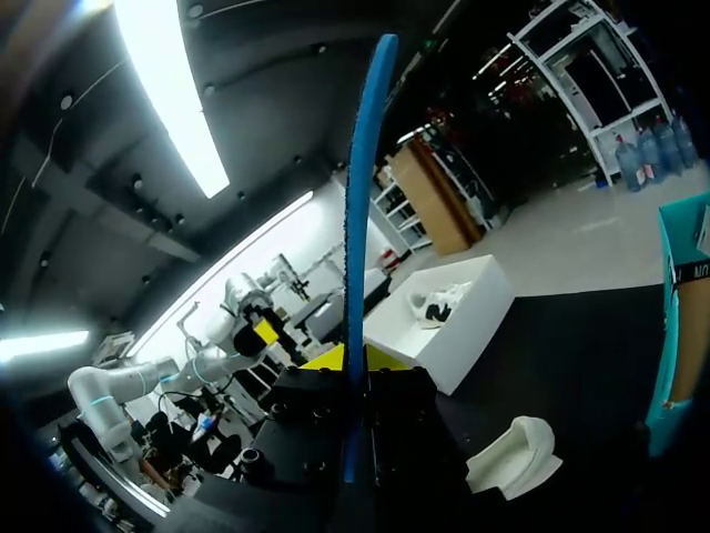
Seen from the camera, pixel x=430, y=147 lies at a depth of 3.0 m.
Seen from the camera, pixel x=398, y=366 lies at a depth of 0.1 m.
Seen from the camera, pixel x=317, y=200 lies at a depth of 5.1 m.
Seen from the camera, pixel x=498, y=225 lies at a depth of 2.9 m.
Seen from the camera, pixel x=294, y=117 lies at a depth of 3.3 m.
